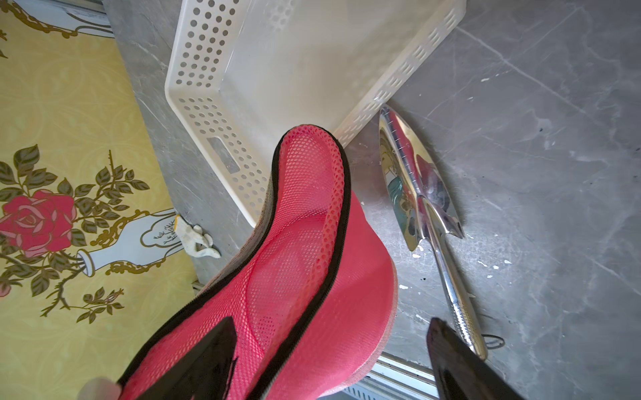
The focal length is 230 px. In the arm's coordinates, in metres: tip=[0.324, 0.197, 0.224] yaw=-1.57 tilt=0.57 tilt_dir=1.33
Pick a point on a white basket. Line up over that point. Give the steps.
White basket: pixel (326, 57)
Where the gripper would land: (424, 195)
Gap right in the picture ≈ -0.138 m
Gap up in the picture ≈ 0.146 m
Picture right, in the arm's axes = (cos(yaw), sin(yaw)) = (cos(-1.57), sin(-1.57)) = (0.001, -1.000)
Picture up, in the arm's axes = (-sin(yaw), cos(yaw)) = (1.000, 0.001)
Move = gap right * picture right + gap up * picture up = -0.138 * (0.001, -1.000) + 0.146 * (1.000, 0.001) = (0.146, 0.138) m
New position = tip + move = (0.324, 0.197) + (0.146, 0.138) = (0.470, 0.335) m
Distance to move = sqrt(0.146^2 + 0.138^2) = 0.201 m
Already lined up (within 0.02 m)? 0.201 >= 0.02, so no
